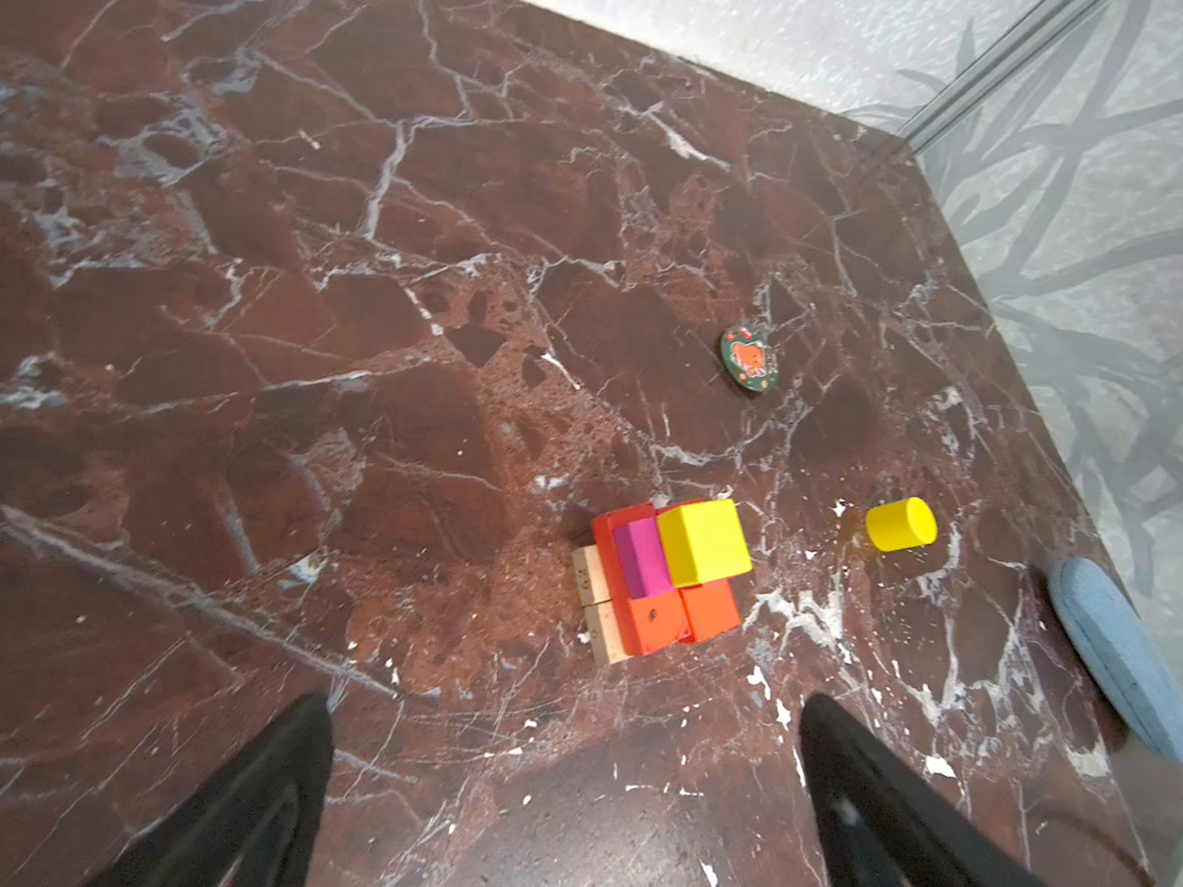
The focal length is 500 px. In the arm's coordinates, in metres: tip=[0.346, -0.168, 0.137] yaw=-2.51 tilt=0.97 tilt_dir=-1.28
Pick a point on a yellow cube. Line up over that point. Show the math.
Yellow cube: pixel (700, 531)
Going straight down, the gripper lands at: (427, 707)
Error right in the picture ≈ 0.091 m
Error up in the picture ≈ 0.061 m
Picture right, in the arm's axes = (cos(yaw), sin(yaw)) = (cos(-2.51), sin(-2.51)) = (-0.807, -0.590)
Picture up, in the arm's axes = (-sin(yaw), cos(yaw)) = (0.590, -0.807)
Move = error right · picture right + error up · picture up = 0.091 · (-0.807, -0.590) + 0.061 · (0.590, -0.807) = (-0.037, -0.103) m
New position = tip + move = (0.346, -0.168) + (-0.037, -0.103) = (0.309, -0.271) m
Length of the move = √((-0.037)² + (-0.103)²) = 0.109 m
Lined up before moving (within 0.02 m)? 0.109 ≥ 0.02, so no
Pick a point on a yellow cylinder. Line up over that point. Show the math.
Yellow cylinder: pixel (902, 525)
Going straight down, the gripper lands at: (427, 707)
Error right in the picture ≈ 0.299 m
Error up in the picture ≈ 0.097 m
Picture right, in the arm's axes = (cos(yaw), sin(yaw)) = (cos(-2.51), sin(-2.51)) = (-0.807, -0.590)
Picture up, in the arm's axes = (-sin(yaw), cos(yaw)) = (0.590, -0.807)
Move = error right · picture right + error up · picture up = 0.299 · (-0.807, -0.590) + 0.097 · (0.590, -0.807) = (-0.184, -0.255) m
New position = tip + move = (0.346, -0.168) + (-0.184, -0.255) = (0.162, -0.423) m
Length of the move = √((-0.184)² + (-0.255)²) = 0.314 m
Lined up before moving (within 0.02 m)? 0.314 ≥ 0.02, so no
